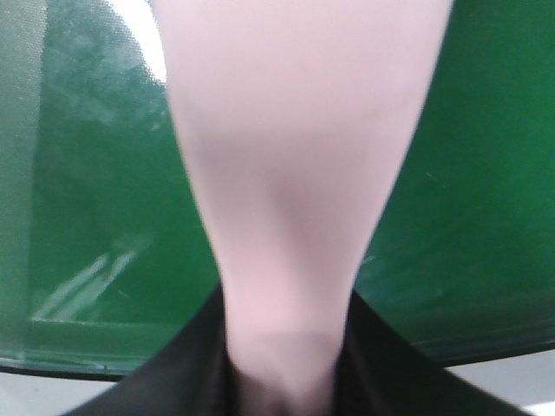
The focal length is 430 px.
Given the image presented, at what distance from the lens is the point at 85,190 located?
0.21 metres

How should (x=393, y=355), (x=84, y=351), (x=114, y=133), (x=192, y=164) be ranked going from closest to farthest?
1. (x=393, y=355)
2. (x=192, y=164)
3. (x=114, y=133)
4. (x=84, y=351)

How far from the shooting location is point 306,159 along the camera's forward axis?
84 millimetres

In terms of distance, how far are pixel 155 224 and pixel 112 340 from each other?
6.9 centimetres

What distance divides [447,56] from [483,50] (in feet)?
0.05

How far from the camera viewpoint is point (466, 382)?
67 mm

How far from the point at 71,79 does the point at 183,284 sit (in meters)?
0.11

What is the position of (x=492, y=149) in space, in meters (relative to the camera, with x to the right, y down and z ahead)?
(0.099, -0.020, 0.200)

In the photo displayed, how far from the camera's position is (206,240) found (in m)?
0.21

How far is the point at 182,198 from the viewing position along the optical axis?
0.21m

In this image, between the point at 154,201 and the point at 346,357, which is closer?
the point at 346,357

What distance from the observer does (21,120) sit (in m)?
0.20

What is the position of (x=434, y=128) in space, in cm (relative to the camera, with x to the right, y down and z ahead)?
(7.1, -2.9, 19.7)

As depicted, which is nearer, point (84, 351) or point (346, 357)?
point (346, 357)

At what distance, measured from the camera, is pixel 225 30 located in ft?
0.26

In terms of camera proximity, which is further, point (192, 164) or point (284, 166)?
point (192, 164)

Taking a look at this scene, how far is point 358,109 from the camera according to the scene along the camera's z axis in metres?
0.09

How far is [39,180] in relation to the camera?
8.30 inches

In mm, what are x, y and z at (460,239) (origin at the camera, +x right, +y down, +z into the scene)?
(91, 23, 214)

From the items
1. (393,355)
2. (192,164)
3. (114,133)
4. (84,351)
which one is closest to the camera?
(393,355)

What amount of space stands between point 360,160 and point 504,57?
13.3 cm

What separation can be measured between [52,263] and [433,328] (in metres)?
0.20

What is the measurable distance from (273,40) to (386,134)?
0.174 ft
